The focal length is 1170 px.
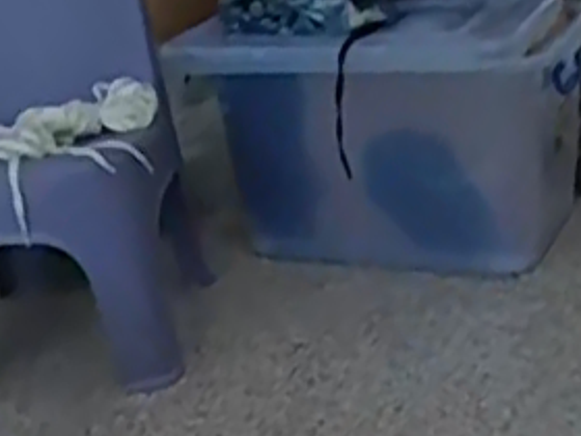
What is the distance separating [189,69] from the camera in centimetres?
192.2

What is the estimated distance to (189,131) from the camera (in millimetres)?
1973

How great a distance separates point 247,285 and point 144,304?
0.258 m

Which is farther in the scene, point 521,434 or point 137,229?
point 137,229

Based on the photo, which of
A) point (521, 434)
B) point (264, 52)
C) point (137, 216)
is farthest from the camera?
point (264, 52)

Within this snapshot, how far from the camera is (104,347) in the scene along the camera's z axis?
1.644 metres

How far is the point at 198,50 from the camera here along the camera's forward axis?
191.4cm

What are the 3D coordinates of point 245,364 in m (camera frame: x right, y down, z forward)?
(-0.062, 0.205, 1.640)

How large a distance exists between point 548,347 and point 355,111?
44.4 centimetres

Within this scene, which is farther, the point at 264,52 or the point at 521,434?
the point at 264,52

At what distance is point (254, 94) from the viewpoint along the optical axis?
184.3cm

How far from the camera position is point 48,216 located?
1.542 m

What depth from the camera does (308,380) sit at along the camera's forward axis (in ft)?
5.175

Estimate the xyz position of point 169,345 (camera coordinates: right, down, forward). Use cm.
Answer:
(-16.6, 17.6, 162.2)

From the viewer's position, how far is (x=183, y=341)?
1.700m

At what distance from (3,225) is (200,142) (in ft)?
1.615

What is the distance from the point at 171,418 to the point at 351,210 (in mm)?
481

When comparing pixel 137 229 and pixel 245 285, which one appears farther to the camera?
pixel 245 285

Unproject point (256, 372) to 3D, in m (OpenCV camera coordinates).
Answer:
(-0.047, 0.214, 1.617)

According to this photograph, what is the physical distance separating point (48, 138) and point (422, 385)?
2.004 feet

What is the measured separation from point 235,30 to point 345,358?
0.565 m

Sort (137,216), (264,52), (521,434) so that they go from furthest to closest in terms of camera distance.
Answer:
(264,52) → (137,216) → (521,434)

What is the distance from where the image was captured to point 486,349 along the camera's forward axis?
5.274 ft
